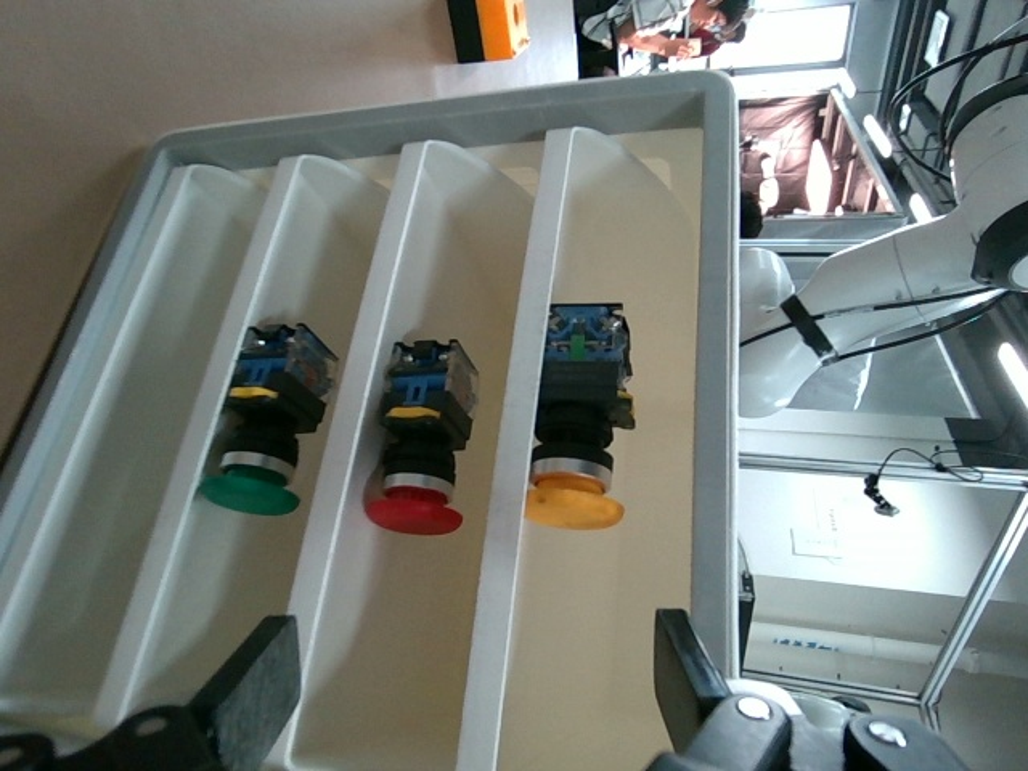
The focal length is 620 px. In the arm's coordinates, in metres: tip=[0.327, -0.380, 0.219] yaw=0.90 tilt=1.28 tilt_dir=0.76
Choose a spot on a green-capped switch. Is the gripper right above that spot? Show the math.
Green-capped switch: at (261, 432)
Where the gripper would land: left of the image
Error right in the image: about 0.065 m
Error up in the image: about 0.027 m
Image right, in the arm's axes = (cos(yaw), sin(yaw)) = (cos(0.90), sin(0.90)) = (0.622, 0.783)
Image up, in the arm's axes = (-sin(yaw), cos(yaw)) = (-0.783, 0.622)
Move = error right * image right + error up * image up = 0.065 * (0.622, 0.783) + 0.027 * (-0.783, 0.622) = (0.019, 0.068) m
New position = tip + move = (0.327, -0.380) + (0.019, 0.068) = (0.346, -0.312) m
Distance to move = sqrt(0.019^2 + 0.068^2) = 0.071 m
Lined up (within 0.02 m)? 0.071 >= 0.02, so no
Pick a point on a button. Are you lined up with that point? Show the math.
Button: at (579, 420)
Where the gripper would land: left of the image
Error right in the image: about 0.078 m
Error up in the image: about 0.037 m
Image right, in the arm's axes = (cos(yaw), sin(yaw)) = (cos(0.90), sin(0.90)) = (0.622, 0.783)
Image up, in the arm's axes = (-sin(yaw), cos(yaw)) = (-0.783, 0.622)
Move = error right * image right + error up * image up = 0.078 * (0.622, 0.783) + 0.037 * (-0.783, 0.622) = (0.020, 0.084) m
New position = tip + move = (0.327, -0.380) + (0.020, 0.084) = (0.347, -0.296) m
Distance to move = sqrt(0.020^2 + 0.084^2) = 0.086 m
Lined up (within 0.02 m)? 0.086 >= 0.02, so no
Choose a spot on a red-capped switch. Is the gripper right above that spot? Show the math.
Red-capped switch: at (423, 442)
Where the gripper would land: left of the image
Error right in the image: about 0.083 m
Error up in the image: about 0.022 m
Image right, in the arm's axes = (cos(yaw), sin(yaw)) = (cos(0.90), sin(0.90)) = (0.622, 0.783)
Image up, in the arm's axes = (-sin(yaw), cos(yaw)) = (-0.783, 0.622)
Move = error right * image right + error up * image up = 0.083 * (0.622, 0.783) + 0.022 * (-0.783, 0.622) = (0.034, 0.079) m
New position = tip + move = (0.327, -0.380) + (0.034, 0.079) = (0.361, -0.301) m
Distance to move = sqrt(0.034^2 + 0.079^2) = 0.086 m
Lined up (within 0.02 m)? 0.086 >= 0.02, so no
